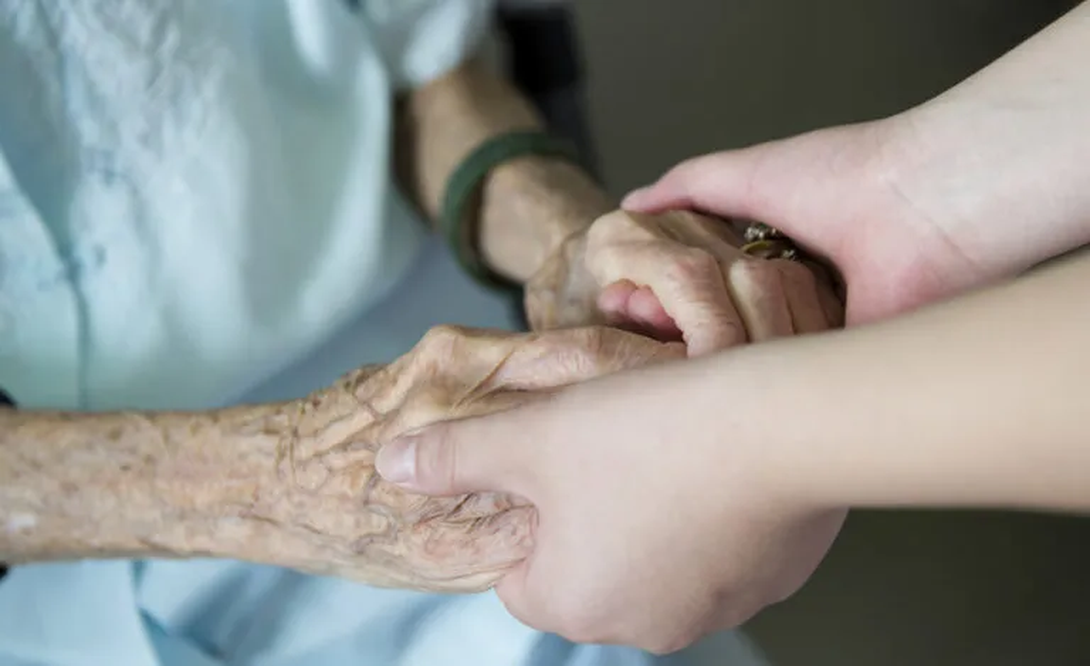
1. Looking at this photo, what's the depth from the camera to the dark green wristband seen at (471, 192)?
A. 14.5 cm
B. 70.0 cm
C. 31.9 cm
B
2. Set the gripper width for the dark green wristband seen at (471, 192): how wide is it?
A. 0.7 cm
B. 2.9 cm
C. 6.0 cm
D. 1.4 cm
C
